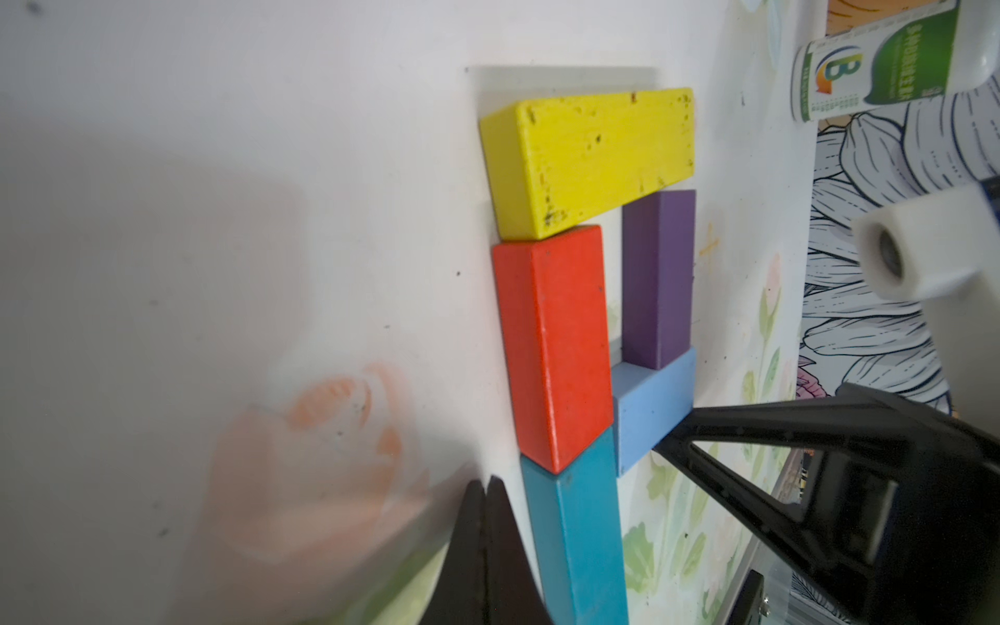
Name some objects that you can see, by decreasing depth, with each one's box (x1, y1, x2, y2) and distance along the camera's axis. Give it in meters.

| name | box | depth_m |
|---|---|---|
| light blue wooden block | [612, 347, 696, 476] | 0.132 |
| purple wooden block | [622, 190, 696, 370] | 0.118 |
| light blue wooden block | [521, 429, 628, 625] | 0.104 |
| red wooden block | [493, 226, 614, 474] | 0.085 |
| yellow wooden block | [480, 89, 694, 241] | 0.081 |

